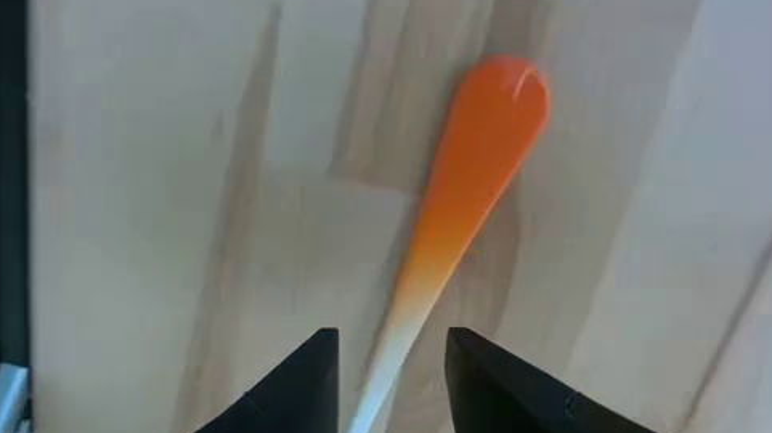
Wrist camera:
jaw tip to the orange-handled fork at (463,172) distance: 4.4 cm
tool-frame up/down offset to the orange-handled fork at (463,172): up 3.3 cm
